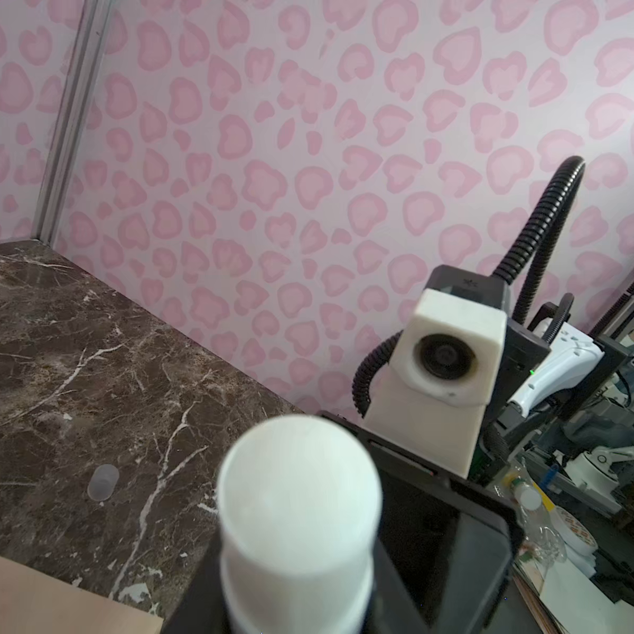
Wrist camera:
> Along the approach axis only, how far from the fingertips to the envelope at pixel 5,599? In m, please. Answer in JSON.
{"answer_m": 0.098}
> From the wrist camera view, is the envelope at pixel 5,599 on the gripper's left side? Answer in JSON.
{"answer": true}
